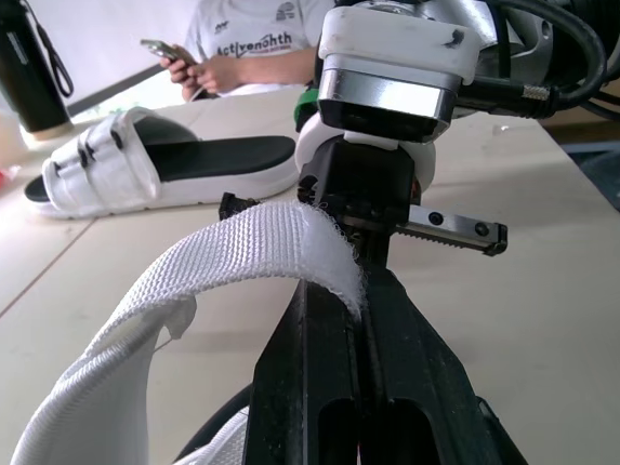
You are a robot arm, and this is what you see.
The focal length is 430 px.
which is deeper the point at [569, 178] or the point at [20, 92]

the point at [20, 92]

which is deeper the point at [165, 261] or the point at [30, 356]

the point at [30, 356]

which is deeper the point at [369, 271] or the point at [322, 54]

the point at [322, 54]

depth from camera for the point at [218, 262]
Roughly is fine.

around 3 in

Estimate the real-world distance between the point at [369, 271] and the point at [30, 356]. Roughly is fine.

around 10 in

